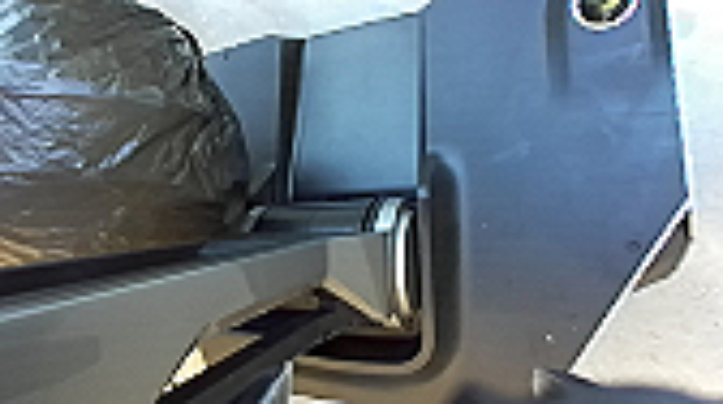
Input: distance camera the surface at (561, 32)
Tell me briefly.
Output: 37.3 cm, roughly.
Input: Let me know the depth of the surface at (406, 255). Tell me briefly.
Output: The surface at (406, 255) sits about 33.4 cm away.
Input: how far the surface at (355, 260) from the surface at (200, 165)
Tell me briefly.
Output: Close to 14.6 cm.
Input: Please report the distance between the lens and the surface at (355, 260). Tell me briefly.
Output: Maybe 29.3 cm.
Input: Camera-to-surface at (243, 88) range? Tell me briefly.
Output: About 54.3 cm.
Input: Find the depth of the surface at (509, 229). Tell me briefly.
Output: It's about 40.1 cm away.
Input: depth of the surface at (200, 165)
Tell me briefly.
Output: The camera is 31.1 cm from the surface at (200, 165).
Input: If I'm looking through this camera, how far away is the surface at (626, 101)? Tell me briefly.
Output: That's 35.9 cm.
